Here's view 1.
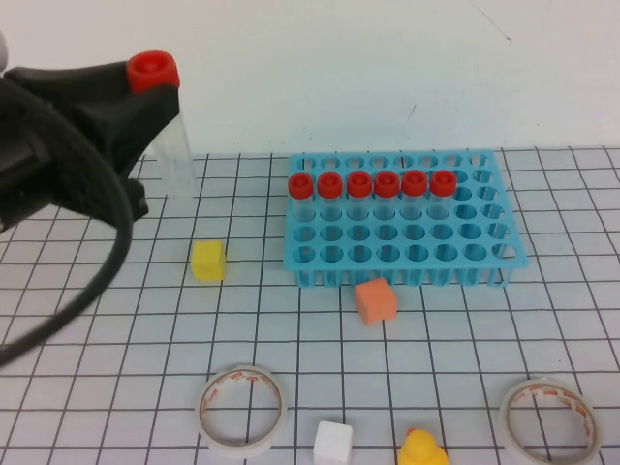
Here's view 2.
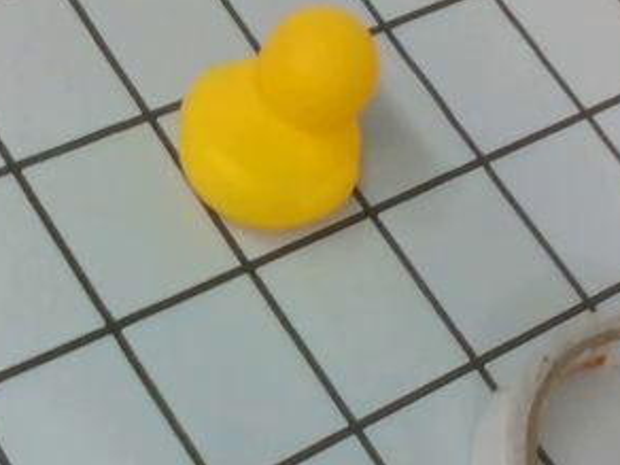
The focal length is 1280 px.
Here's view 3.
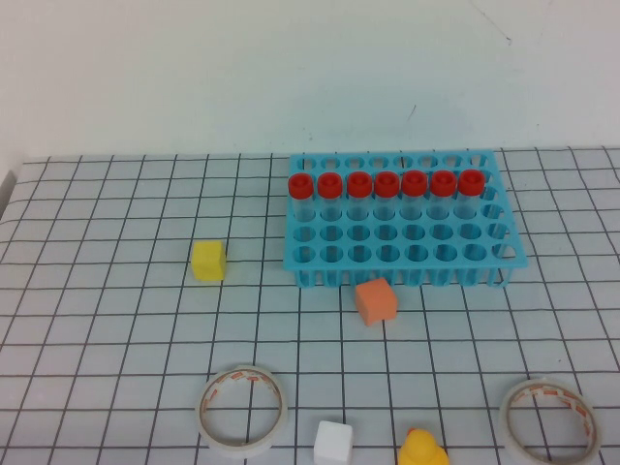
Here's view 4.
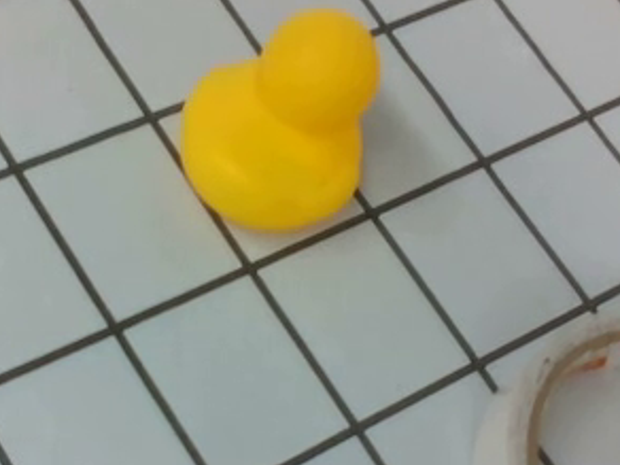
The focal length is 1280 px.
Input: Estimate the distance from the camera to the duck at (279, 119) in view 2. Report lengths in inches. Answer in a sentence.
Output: As far as I can tell, the duck at (279, 119) in view 2 is 12.2 inches from the camera.
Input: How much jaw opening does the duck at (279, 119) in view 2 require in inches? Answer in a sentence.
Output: The real width of the duck at (279, 119) in view 2 is roughly 1.7 inches.
